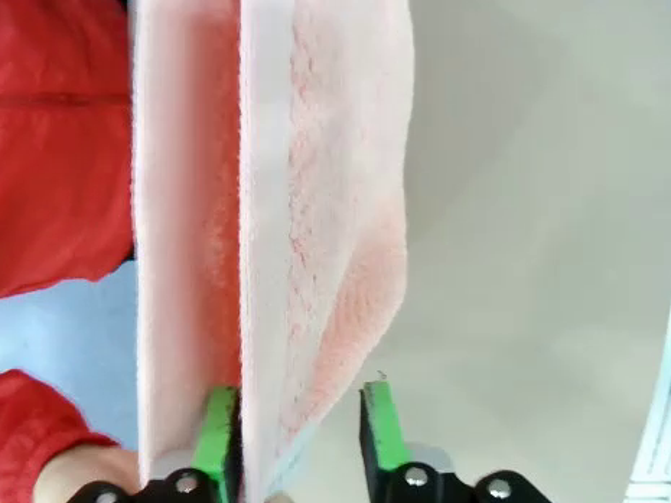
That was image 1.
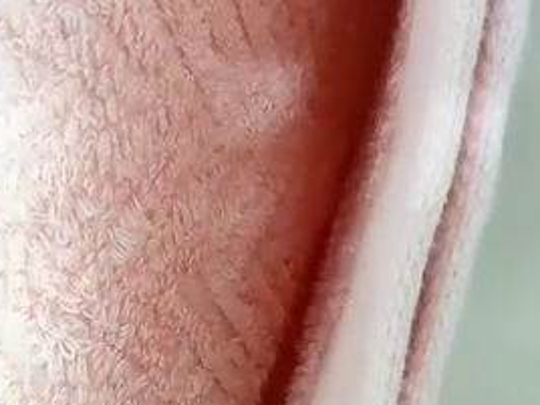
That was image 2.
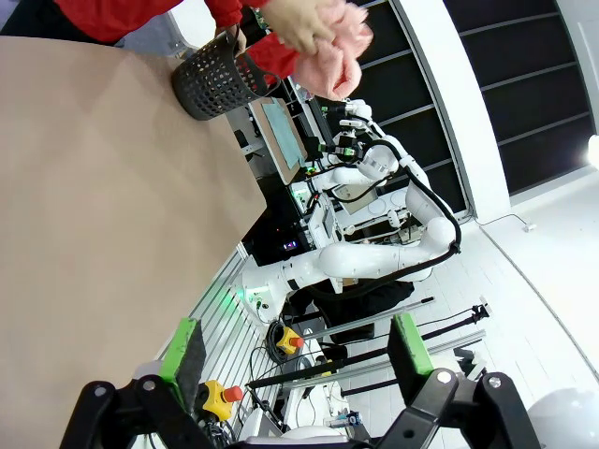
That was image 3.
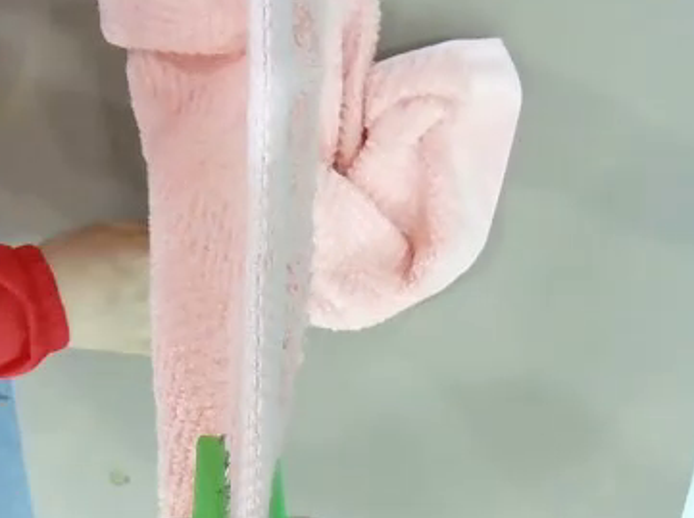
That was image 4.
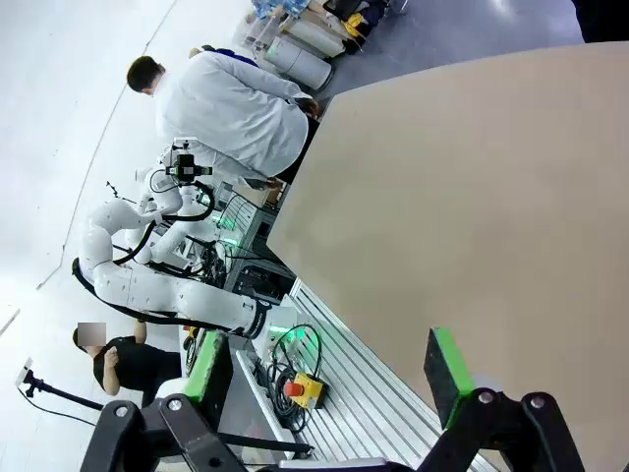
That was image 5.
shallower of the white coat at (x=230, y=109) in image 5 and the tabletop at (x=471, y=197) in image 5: the tabletop
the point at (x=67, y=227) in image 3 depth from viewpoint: 0.410 metres
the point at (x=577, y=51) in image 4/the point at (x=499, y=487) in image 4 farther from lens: the point at (x=499, y=487) in image 4
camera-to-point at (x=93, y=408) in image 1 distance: 1.834 metres
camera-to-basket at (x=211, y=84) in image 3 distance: 0.823 metres
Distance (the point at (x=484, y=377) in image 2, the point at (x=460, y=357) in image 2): 0.023 metres
